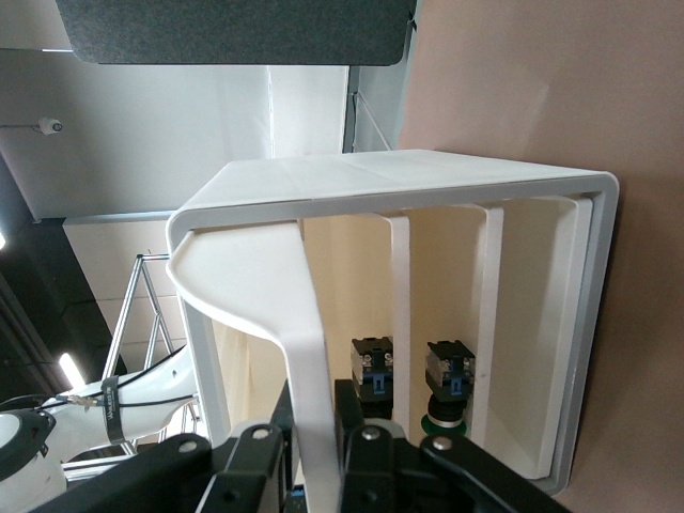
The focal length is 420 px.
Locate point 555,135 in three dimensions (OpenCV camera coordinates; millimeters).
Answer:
(176, -105, 344)

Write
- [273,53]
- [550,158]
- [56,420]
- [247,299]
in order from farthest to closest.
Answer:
[273,53] → [56,420] → [550,158] → [247,299]

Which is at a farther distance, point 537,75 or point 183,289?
point 537,75

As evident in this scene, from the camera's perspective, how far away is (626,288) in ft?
0.94

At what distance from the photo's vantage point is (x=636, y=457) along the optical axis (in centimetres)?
28.8

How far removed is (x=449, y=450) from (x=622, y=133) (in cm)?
27.3

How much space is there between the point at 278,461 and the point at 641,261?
276mm

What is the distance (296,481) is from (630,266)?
0.864 feet

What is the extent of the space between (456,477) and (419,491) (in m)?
0.01

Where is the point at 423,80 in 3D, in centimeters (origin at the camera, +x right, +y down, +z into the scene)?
(11.5, -26.4, 60.4)

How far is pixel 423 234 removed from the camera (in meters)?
0.30

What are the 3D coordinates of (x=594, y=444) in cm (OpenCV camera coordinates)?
(19.8, 14.5, 32.5)

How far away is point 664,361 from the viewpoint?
26.2cm

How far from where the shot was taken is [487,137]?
0.45 meters

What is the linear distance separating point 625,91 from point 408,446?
0.28 metres

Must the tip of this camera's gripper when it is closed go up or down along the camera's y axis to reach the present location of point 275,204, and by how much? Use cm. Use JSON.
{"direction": "up", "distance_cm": 9.4}

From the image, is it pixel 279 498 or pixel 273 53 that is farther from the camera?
pixel 273 53

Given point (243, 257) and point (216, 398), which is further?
point (216, 398)

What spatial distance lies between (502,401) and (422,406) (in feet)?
0.30

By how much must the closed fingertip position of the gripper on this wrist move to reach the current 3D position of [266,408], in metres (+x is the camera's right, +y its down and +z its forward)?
(-0.062, 0.074, 0.217)

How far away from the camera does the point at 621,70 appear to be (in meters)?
0.28

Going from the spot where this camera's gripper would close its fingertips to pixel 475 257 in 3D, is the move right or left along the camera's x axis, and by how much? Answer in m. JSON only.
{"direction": "right", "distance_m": 0.106}

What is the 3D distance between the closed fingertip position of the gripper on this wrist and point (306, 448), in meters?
0.04

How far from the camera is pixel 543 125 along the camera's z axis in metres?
0.36

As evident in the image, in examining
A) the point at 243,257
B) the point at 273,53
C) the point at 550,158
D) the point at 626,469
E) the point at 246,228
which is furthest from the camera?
the point at 273,53

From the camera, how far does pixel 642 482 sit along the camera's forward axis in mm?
284

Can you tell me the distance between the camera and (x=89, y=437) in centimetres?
59.8
